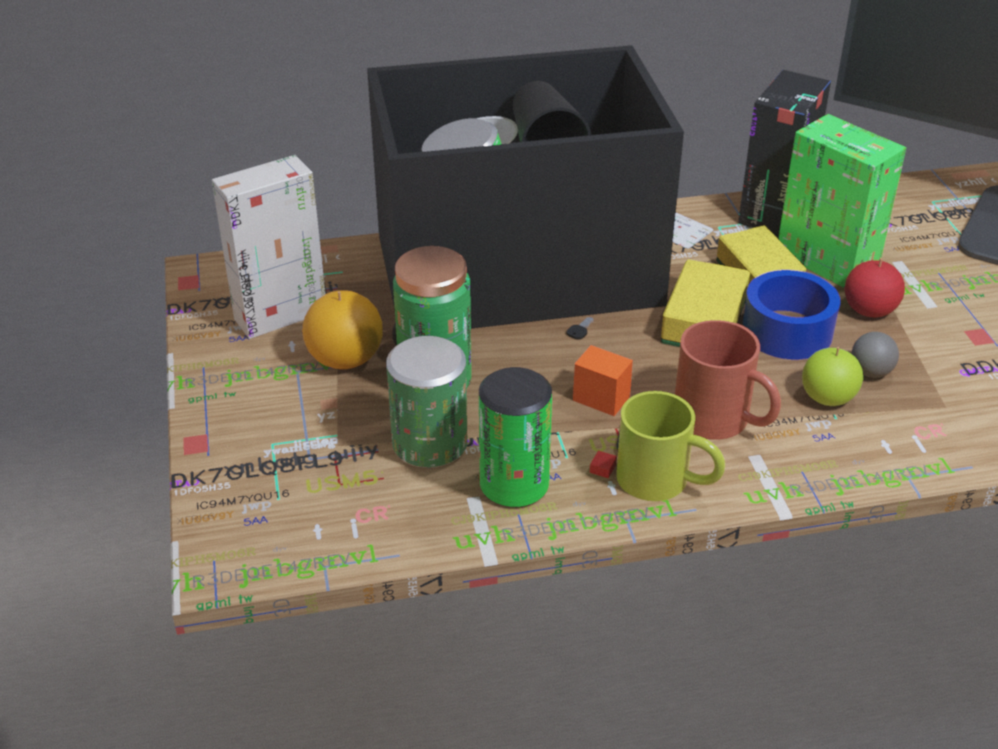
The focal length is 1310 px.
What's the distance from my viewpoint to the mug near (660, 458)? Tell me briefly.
Maybe 1.20 m.

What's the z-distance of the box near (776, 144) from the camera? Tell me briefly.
Estimated at 1.51 m.

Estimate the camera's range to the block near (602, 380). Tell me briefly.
That's 1.31 m.

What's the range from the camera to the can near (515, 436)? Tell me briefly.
The depth is 1.17 m.

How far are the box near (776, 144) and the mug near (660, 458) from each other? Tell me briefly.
Around 0.49 m, point to point.

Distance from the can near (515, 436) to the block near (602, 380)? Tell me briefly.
About 0.17 m.

